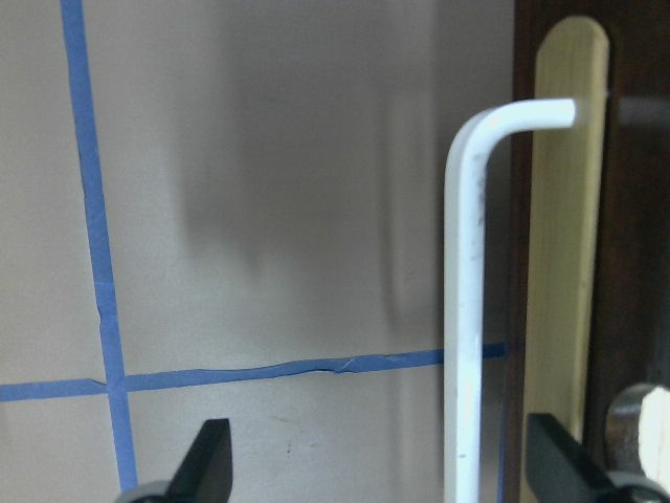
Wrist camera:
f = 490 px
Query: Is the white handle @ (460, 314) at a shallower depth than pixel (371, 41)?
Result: yes
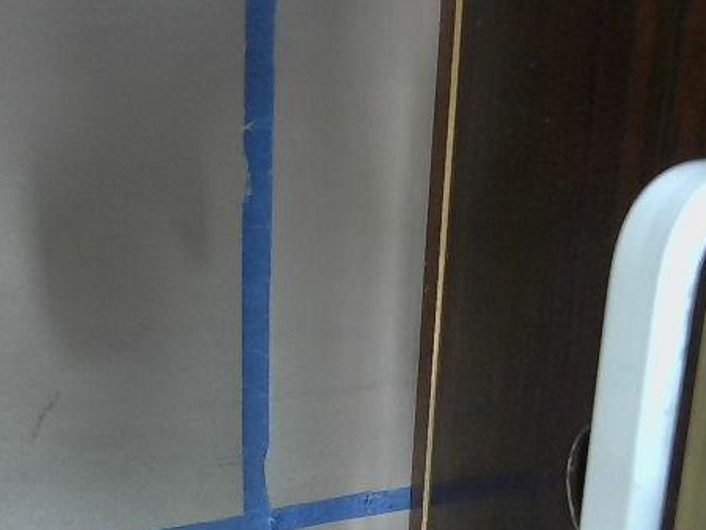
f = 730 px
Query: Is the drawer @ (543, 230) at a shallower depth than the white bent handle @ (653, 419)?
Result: no
